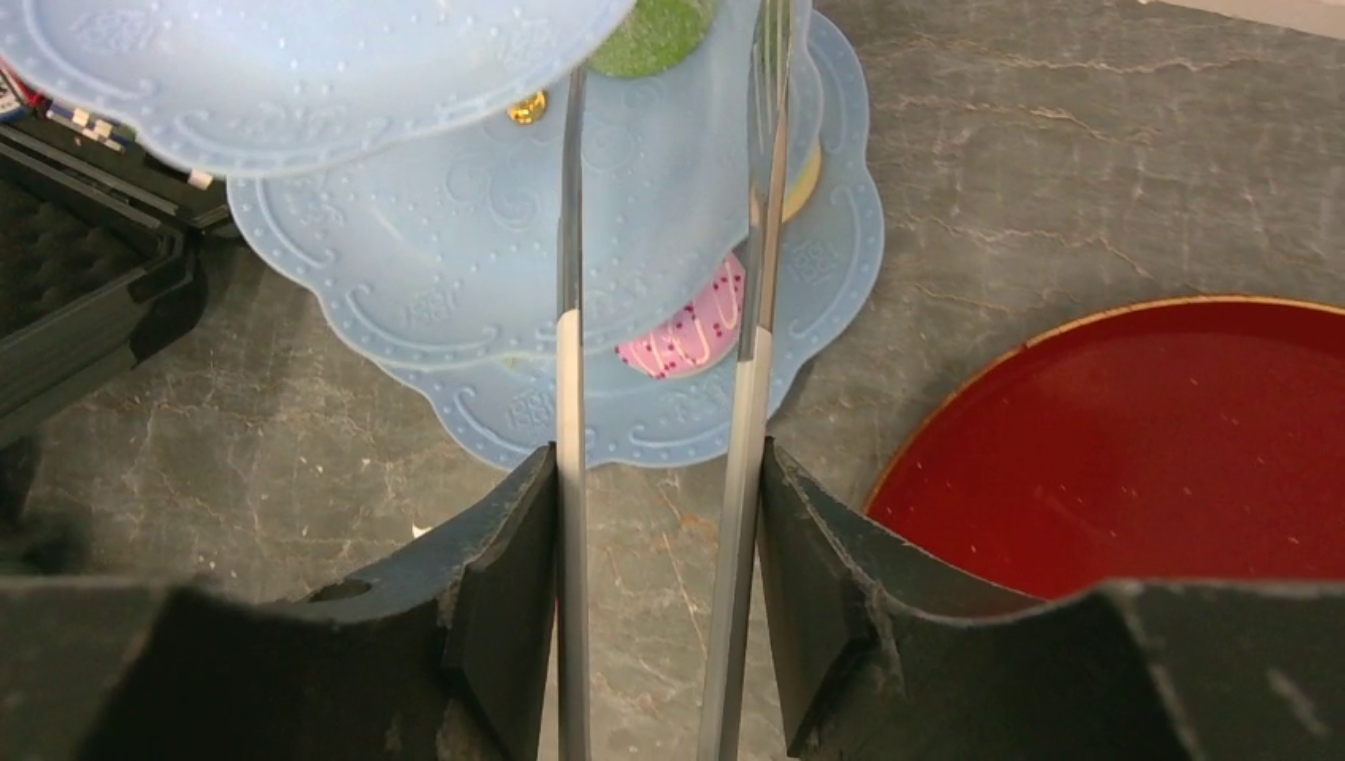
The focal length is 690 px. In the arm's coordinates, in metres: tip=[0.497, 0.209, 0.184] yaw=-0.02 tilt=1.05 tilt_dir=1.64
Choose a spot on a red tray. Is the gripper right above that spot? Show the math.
Red tray: at (1133, 455)
Spot straight below the gripper: (720, 475)
Gap right in the picture ≈ 0.174 m
Gap up in the picture ≈ 0.007 m
Picture right, in the arm's axes = (cos(yaw), sin(yaw)) = (cos(-0.02), sin(-0.02)) = (1.000, -0.020)
Picture up, in the arm's axes = (-sin(yaw), cos(yaw)) = (0.020, 1.000)
Move = gap right * picture right + gap up * picture up = 0.174 * (1.000, -0.020) + 0.007 * (0.020, 1.000) = (0.174, 0.004) m
New position = tip + move = (0.497, 0.209) + (0.174, 0.004) = (0.671, 0.213) m
Distance to move = sqrt(0.174^2 + 0.004^2) = 0.174 m
Lined up (within 0.02 m)? 0.174 >= 0.02, so no
